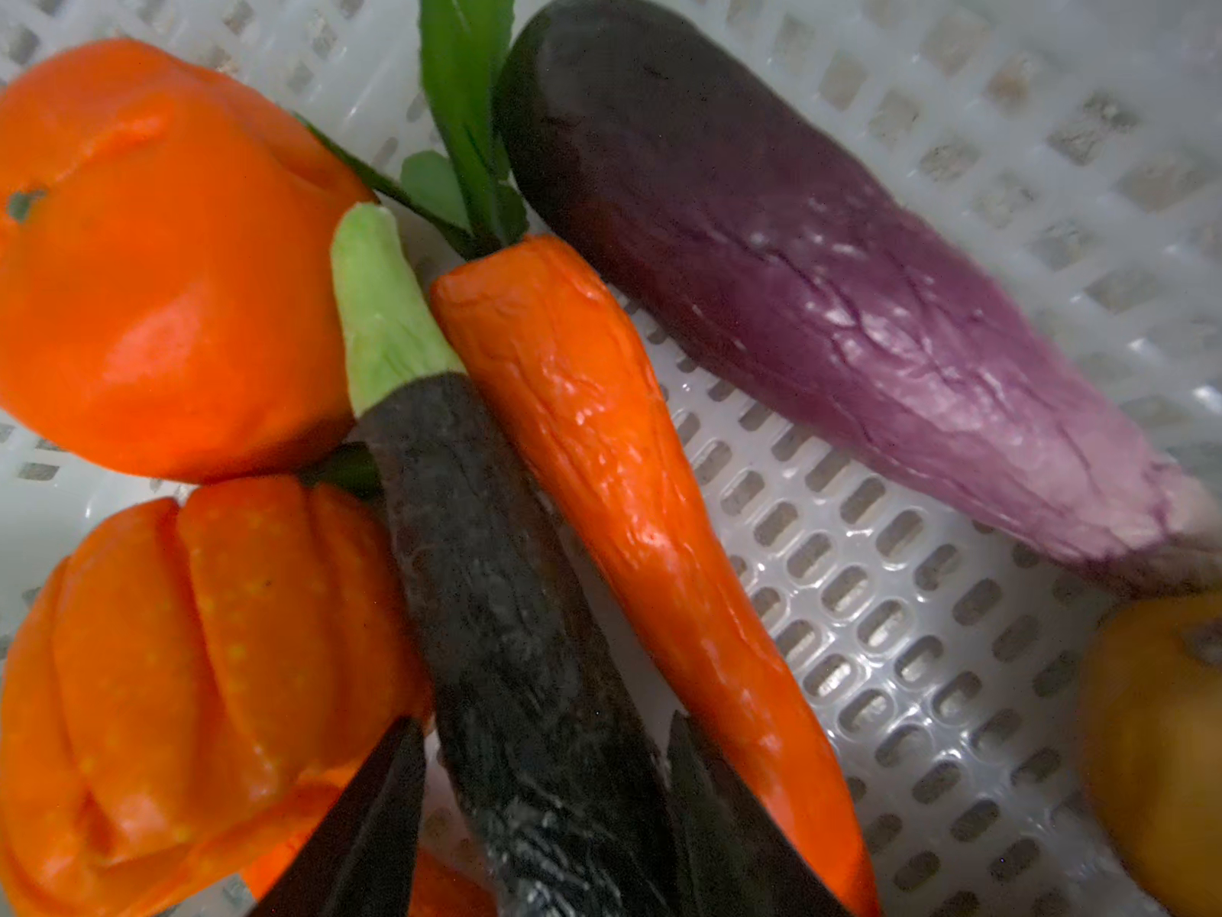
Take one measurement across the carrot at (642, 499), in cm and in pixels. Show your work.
True size ~ 12.6 cm
Edges: (493, 255), (872, 875)
Size in pixels = sqrt((872 - 493)**2 + (875 - 255)**2) = 727 px
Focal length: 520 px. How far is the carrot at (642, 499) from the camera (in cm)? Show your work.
Distance from the camera = focal length * true size / size in pixels = 520 * 12.6 / 727 = 9.0 cm
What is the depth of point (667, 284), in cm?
9.0
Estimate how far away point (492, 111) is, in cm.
9.8
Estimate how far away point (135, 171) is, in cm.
7.7
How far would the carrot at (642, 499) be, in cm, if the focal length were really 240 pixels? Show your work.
Distance from the camera = focal length * true size / size in pixels = 240 * 12.6 / 727 = 4.2 cm
